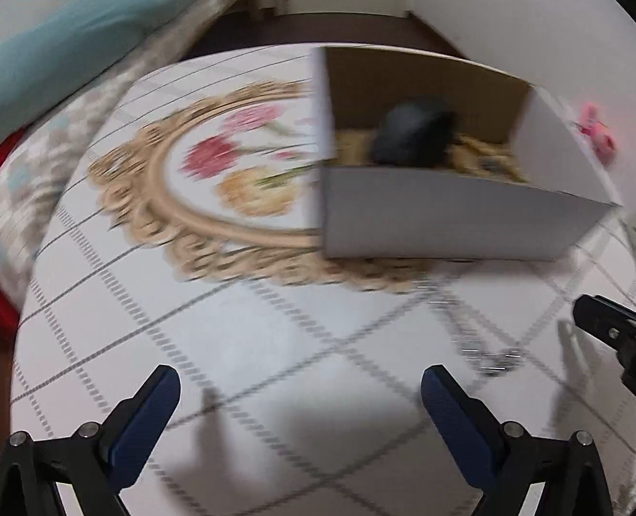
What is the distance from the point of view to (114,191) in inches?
7.54

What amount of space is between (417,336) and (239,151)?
0.17 m

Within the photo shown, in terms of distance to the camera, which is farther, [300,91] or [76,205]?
[300,91]

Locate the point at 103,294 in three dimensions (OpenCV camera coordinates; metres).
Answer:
(-0.137, 0.021, 0.151)

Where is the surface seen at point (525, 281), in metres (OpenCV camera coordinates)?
(0.134, 0.012, 0.155)

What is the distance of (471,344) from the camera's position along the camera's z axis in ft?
0.45

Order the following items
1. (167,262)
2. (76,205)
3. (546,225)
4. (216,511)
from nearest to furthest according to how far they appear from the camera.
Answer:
(216,511) < (546,225) < (167,262) < (76,205)

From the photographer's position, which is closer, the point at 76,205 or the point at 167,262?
the point at 167,262

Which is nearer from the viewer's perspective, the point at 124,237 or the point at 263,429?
the point at 263,429

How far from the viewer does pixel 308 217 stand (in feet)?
0.57

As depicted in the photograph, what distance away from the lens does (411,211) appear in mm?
124

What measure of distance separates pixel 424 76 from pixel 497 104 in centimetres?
6.8

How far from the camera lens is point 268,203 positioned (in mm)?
180

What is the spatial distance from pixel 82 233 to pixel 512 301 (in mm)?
304

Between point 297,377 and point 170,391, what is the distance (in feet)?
0.20

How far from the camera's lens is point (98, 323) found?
0.14 meters

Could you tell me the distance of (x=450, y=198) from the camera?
114mm

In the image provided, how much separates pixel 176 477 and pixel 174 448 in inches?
0.66

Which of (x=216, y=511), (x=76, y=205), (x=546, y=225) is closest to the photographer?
(x=216, y=511)

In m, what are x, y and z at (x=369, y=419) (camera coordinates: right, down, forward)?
(0.026, 0.076, 0.122)

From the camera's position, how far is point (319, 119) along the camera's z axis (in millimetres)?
112

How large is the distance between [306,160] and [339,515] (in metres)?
0.21

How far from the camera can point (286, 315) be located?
0.15 meters
